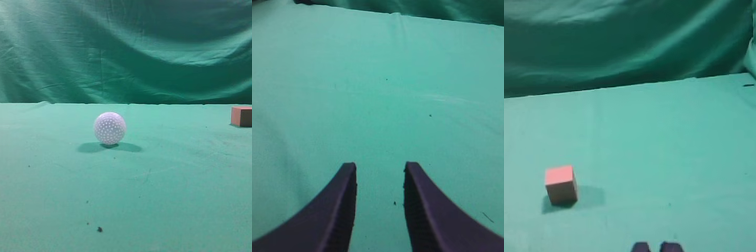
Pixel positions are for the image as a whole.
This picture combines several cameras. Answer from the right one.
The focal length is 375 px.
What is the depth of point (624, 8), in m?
0.585
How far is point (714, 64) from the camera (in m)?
0.659
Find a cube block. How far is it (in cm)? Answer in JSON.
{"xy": [561, 185], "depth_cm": 38.7}
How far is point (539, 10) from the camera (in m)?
0.571
